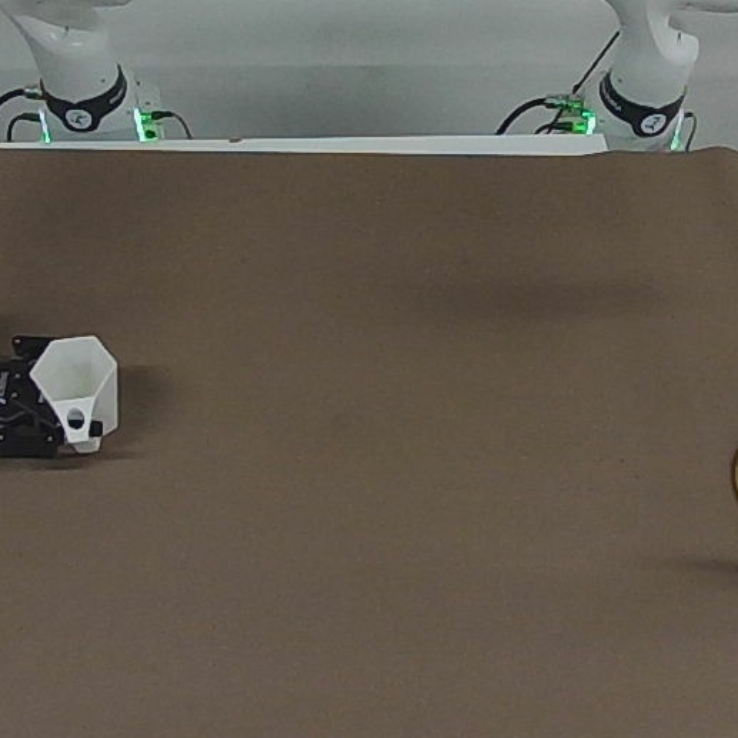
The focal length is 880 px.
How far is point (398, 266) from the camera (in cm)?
112.8
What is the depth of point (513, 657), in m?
0.846
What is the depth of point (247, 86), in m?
1.930
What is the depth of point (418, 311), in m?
1.085
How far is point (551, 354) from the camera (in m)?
1.053
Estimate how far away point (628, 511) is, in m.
0.936
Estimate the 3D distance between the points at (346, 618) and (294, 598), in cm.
5.5
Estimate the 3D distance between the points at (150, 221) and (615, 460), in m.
0.658
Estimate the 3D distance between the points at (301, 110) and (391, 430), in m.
1.172
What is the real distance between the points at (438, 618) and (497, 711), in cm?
9.8
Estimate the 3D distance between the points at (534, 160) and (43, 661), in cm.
88.1
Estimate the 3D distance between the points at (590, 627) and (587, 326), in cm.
36.9
